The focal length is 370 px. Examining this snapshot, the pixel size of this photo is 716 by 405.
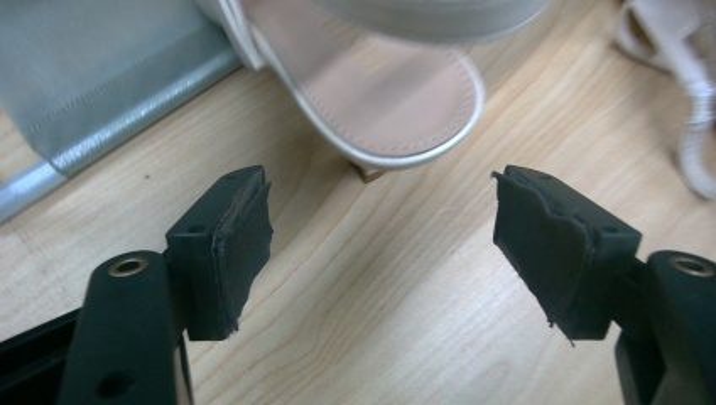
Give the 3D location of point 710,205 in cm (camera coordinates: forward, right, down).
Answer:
(18.2, 17.6, 0.1)

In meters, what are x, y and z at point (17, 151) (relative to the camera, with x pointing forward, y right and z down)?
(0.155, -0.145, -0.022)

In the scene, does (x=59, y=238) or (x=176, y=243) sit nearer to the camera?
(x=176, y=243)

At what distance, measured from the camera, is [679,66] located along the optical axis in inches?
6.78

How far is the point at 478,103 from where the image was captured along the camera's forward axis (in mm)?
104

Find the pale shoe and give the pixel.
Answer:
[380,102]

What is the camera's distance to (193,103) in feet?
0.562

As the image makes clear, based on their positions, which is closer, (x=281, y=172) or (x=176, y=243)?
(x=176, y=243)

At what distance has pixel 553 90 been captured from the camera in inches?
7.60

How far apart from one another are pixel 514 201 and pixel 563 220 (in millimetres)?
21

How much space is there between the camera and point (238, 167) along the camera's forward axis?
0.165 meters

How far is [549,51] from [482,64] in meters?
0.042

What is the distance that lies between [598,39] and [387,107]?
6.79 inches

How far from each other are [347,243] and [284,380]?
0.059 metres

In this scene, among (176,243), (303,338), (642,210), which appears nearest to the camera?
(176,243)

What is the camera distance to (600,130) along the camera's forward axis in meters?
0.189

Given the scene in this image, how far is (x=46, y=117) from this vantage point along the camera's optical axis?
15.8cm

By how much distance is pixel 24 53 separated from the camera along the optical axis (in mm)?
166
